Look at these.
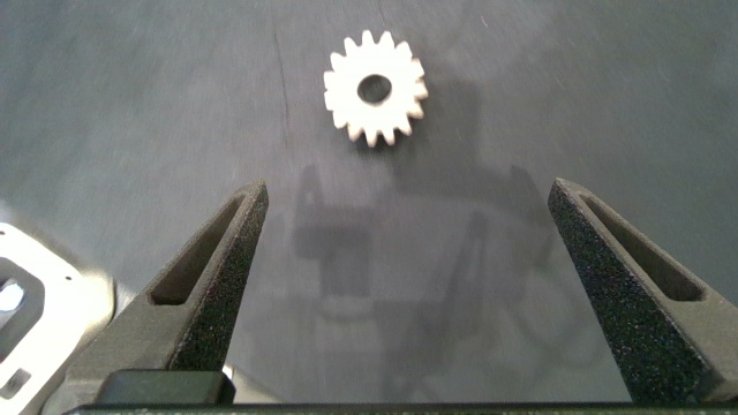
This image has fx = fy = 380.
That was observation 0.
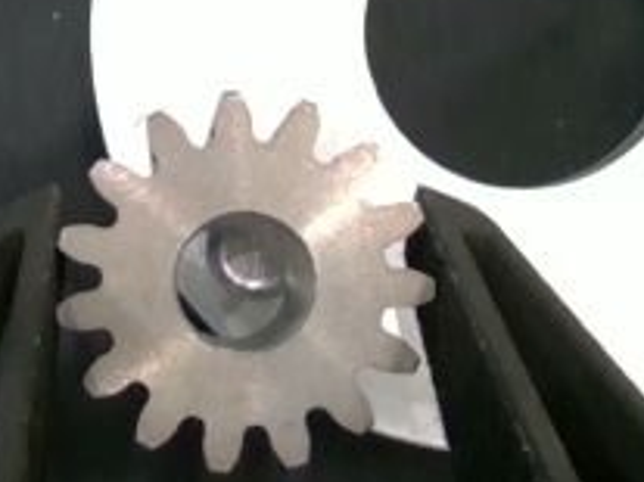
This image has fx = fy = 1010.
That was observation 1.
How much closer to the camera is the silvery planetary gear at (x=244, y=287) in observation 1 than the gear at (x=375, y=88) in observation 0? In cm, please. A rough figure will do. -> 5
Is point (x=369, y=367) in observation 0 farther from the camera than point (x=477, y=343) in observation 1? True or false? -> true
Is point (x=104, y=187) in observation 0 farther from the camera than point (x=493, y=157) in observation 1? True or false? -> true
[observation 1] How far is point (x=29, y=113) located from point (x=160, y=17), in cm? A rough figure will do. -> 3
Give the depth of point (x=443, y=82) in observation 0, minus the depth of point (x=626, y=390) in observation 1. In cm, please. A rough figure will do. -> 8
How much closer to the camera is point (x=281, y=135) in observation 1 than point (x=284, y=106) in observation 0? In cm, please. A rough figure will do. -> 7
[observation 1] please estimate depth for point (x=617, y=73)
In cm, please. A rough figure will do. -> 18
